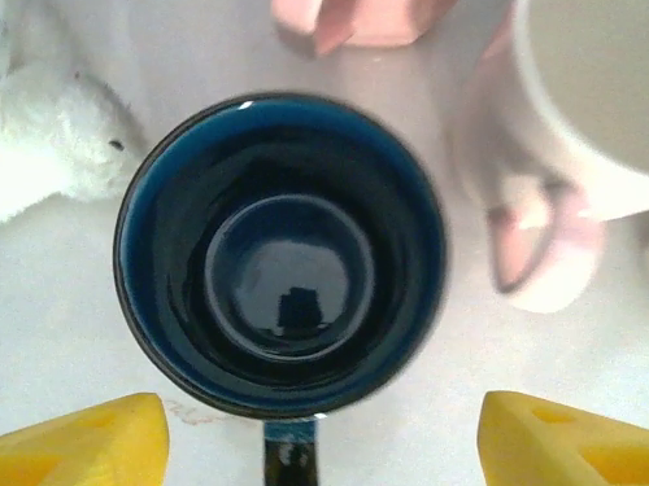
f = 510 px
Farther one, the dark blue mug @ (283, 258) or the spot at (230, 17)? The spot at (230, 17)
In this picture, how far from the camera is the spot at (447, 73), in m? 0.239 meters
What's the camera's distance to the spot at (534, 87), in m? 0.126 meters
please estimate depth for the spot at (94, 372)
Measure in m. 0.209 meters
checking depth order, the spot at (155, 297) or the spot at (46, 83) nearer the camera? The spot at (155, 297)
